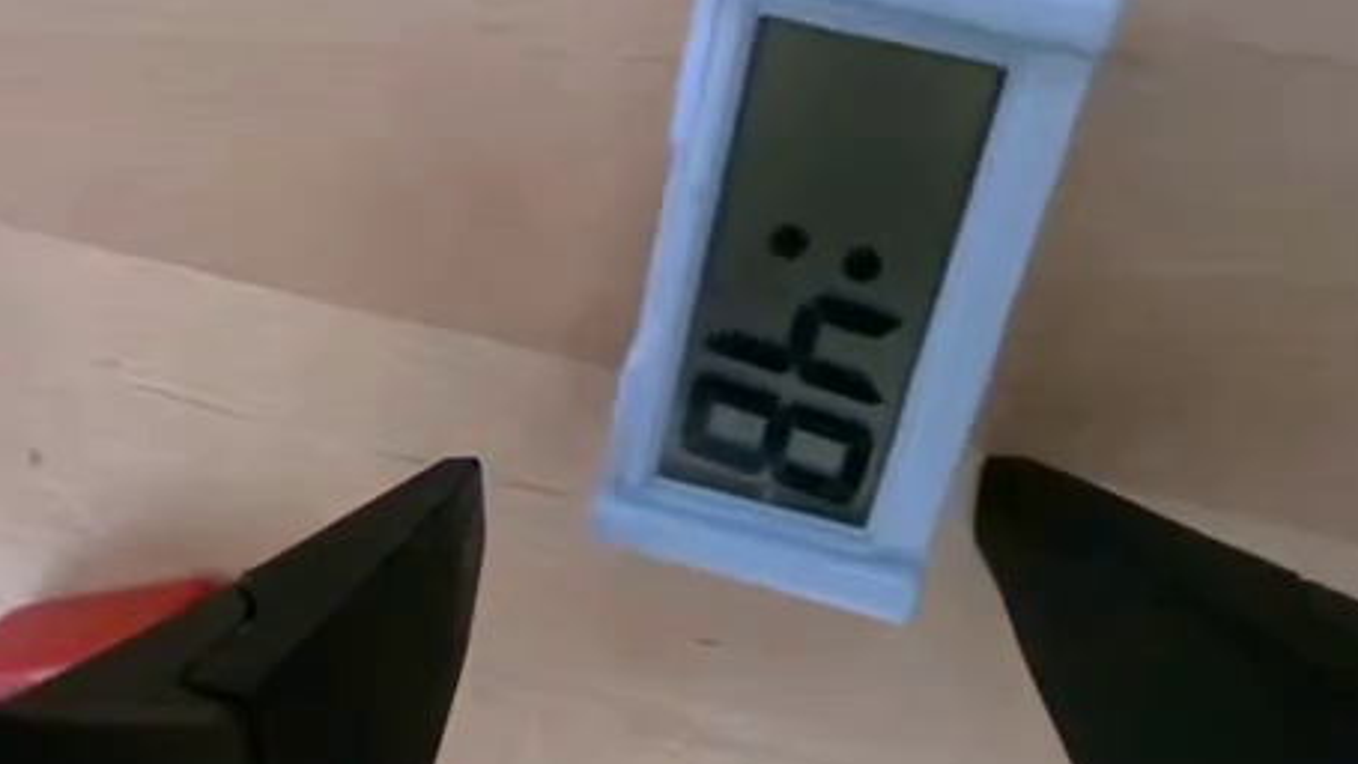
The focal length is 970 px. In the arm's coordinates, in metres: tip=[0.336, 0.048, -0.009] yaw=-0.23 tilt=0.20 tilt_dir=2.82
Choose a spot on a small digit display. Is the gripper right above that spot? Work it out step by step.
Small digit display: at (858, 314)
Spot straight below the gripper: (752, 496)
Gap right in the image ≈ 0.010 m
Gap up in the image ≈ 0.025 m
Image right, in the arm's axes = (cos(yaw), sin(yaw)) = (cos(-0.23), sin(-0.23)) = (0.974, -0.228)
Image up, in the arm's axes = (-sin(yaw), cos(yaw)) = (0.228, 0.974)
Move = gap right × image right + gap up × image up = 0.010 × (0.974, -0.228) + 0.025 × (0.228, 0.974) = (0.015, 0.022) m
Target = tip + move = (0.336, 0.048) + (0.015, 0.022) = (0.351, 0.070) m
Length of the move = √(0.015² + 0.022²) = 0.027 m
Lined up (within 0.02 m)? 0.027 ≥ 0.02, so no
